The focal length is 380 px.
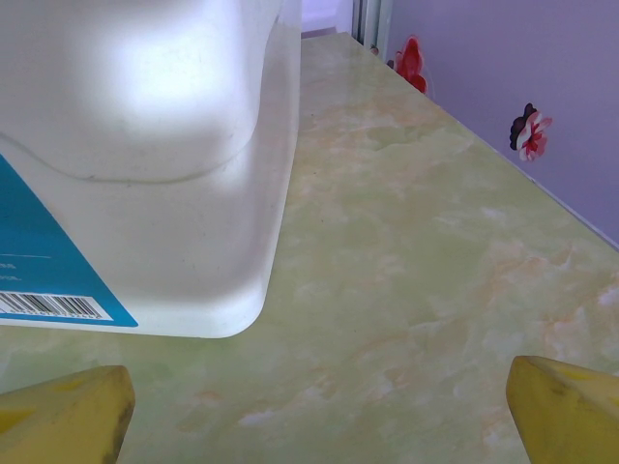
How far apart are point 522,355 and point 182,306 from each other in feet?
0.490

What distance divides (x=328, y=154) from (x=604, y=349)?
0.193m

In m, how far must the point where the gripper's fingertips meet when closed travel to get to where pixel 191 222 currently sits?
0.056

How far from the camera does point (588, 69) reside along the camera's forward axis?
0.257 metres

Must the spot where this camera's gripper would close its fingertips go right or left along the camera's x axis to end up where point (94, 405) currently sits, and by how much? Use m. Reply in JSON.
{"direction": "left", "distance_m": 0.049}

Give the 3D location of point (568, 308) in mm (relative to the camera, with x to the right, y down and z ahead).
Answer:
(126, 38, 184)

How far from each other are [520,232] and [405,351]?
10.8cm

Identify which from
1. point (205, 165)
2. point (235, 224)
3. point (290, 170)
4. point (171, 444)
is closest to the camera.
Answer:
point (205, 165)

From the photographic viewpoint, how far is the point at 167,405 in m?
0.155

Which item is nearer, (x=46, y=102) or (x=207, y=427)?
(x=46, y=102)

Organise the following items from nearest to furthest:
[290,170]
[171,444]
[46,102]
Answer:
1. [46,102]
2. [171,444]
3. [290,170]

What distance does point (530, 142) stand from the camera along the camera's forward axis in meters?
0.317

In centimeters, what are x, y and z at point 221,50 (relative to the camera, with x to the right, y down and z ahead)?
(-1.8, -3.7, 7.6)

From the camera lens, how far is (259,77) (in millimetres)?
102

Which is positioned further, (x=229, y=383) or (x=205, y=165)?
(x=229, y=383)

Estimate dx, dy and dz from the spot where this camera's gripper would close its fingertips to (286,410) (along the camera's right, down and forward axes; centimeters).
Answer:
(-1.2, 3.6, 6.1)

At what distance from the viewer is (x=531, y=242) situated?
213mm

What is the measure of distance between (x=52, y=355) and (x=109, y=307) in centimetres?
5.2

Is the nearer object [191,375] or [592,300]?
[191,375]

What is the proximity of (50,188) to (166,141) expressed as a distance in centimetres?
3.8

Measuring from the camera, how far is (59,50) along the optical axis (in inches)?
2.50

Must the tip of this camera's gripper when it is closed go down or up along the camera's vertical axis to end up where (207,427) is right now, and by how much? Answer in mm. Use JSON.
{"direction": "down", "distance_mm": 42}

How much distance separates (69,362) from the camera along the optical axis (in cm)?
16.8

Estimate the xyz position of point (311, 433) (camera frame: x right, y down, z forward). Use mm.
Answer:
(0, 79, 147)

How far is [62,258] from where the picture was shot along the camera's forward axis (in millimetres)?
122

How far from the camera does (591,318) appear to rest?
18.0cm

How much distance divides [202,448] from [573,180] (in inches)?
12.17
